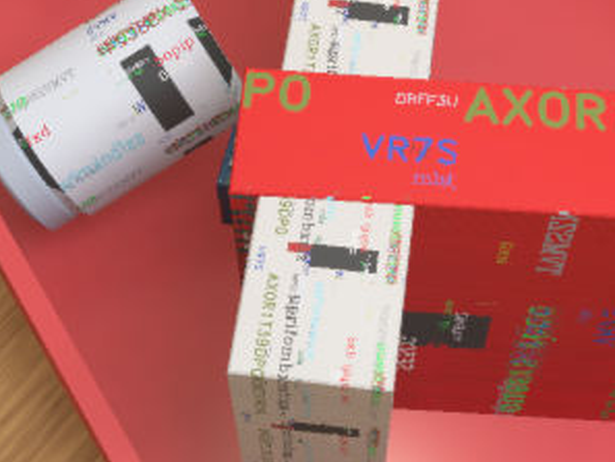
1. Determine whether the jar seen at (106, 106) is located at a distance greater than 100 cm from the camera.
no
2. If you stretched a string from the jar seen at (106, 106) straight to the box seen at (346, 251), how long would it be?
19.0 cm
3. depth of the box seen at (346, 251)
45.1 cm
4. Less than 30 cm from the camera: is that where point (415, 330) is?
no
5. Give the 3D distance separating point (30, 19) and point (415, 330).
30.9 cm
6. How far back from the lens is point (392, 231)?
45.4 cm
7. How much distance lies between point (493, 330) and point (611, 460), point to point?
11.6 cm
